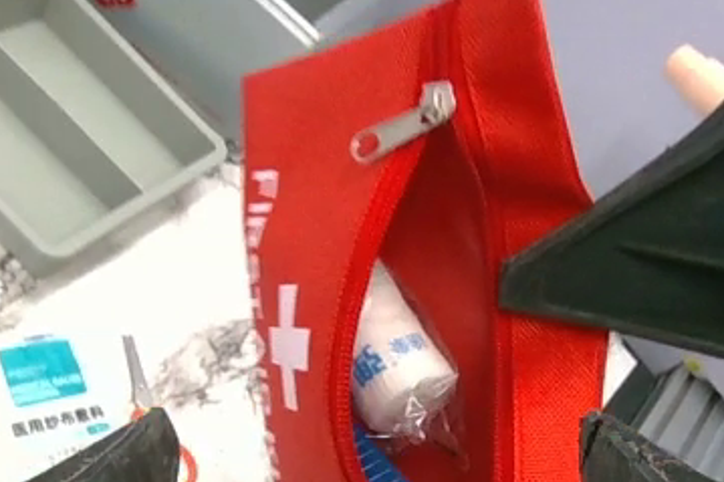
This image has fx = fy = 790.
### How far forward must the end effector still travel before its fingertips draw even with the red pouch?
9.1 centimetres

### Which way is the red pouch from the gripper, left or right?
Right

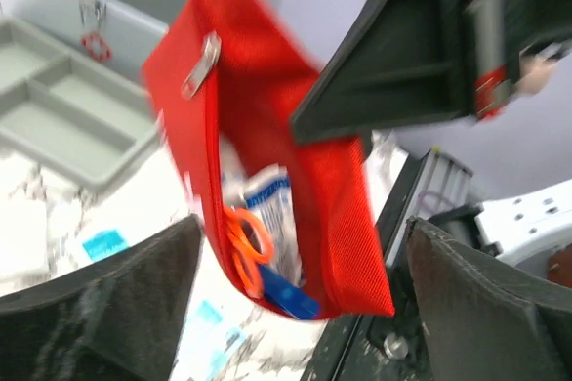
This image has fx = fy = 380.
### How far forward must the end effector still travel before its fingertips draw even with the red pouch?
6.6 centimetres

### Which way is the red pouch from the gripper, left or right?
Left

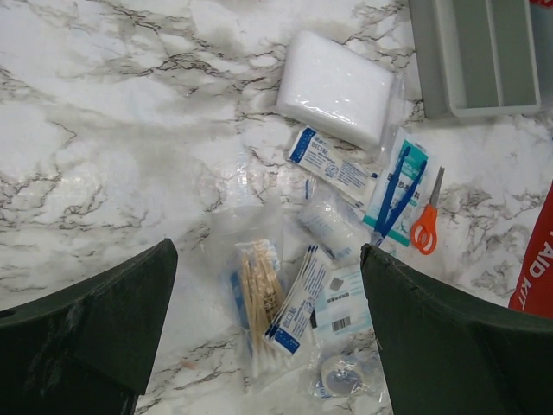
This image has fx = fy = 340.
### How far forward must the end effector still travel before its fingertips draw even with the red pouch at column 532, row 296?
2.6 centimetres

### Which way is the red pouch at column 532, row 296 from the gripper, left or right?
Right

